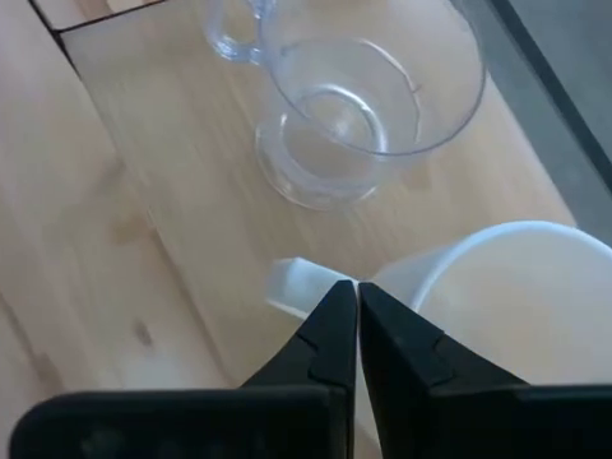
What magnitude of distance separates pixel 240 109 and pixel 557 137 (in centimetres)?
154.0

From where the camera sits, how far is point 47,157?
32.6 cm

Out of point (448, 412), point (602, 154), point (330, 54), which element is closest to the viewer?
point (448, 412)

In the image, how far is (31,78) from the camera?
1.099ft

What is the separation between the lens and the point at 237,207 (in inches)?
7.67

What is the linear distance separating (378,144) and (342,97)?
0.031m

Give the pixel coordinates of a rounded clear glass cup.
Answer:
[358, 109]

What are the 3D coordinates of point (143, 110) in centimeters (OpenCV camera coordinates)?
(-7.5, -5.6, 19.7)

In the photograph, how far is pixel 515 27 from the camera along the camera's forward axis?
147.2 centimetres

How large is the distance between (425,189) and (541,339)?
0.320 feet

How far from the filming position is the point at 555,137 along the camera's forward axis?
4.627 feet

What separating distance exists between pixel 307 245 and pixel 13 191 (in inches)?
9.91

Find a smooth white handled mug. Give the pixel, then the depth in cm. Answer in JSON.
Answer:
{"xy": [546, 306], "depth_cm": 13.4}

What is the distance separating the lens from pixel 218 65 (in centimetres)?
20.6

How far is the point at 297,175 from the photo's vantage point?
0.664ft

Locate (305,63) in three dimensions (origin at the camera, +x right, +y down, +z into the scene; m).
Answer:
(0.000, -0.086, 0.214)

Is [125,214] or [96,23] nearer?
[96,23]

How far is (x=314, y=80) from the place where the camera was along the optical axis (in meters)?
0.214

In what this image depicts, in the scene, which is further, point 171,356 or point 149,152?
point 171,356
